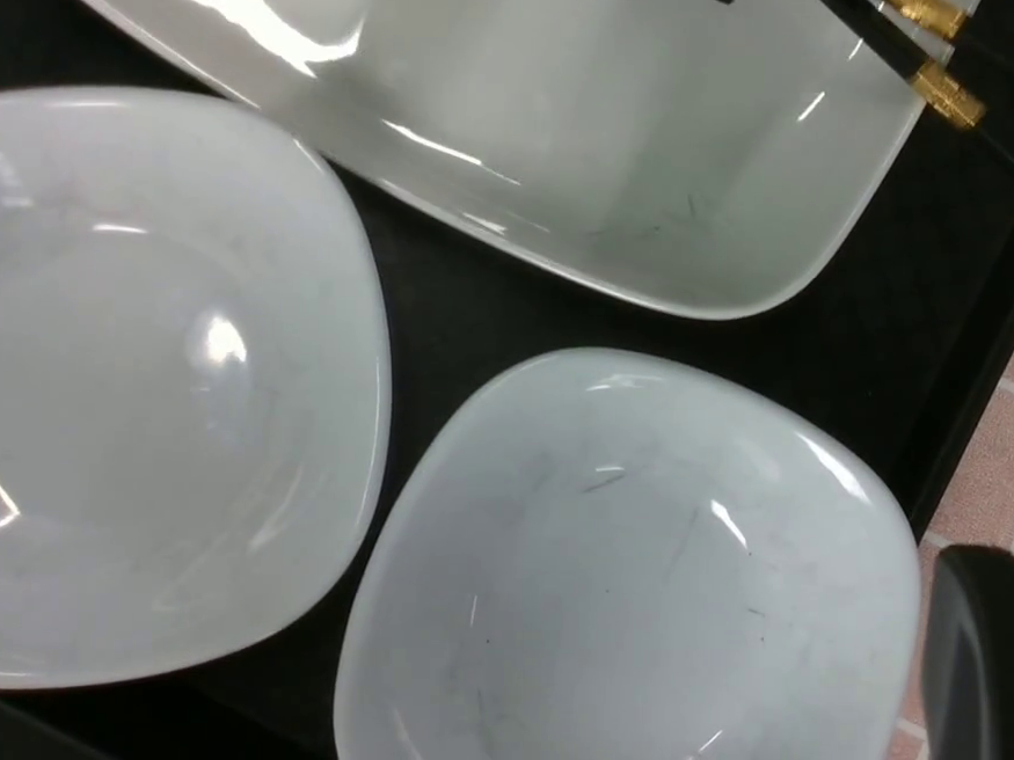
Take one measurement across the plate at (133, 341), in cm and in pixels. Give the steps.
Real size ≈ 13.0 cm
Edge pixels: (131, 90), (131, 677)
Apparent size = 677 − 90 = 587 px
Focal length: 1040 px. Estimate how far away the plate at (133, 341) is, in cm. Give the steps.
Depth = focal length × real size ÷ apparent size = 1040 × 13.0 ÷ 587 = 23.0 cm
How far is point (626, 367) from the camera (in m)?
0.250
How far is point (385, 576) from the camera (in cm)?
23.9
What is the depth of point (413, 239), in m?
0.266
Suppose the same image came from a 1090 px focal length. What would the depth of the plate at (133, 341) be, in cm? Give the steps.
Depth = focal length × real size ÷ apparent size = 1090 × 13.0 ÷ 587 = 24.1 cm
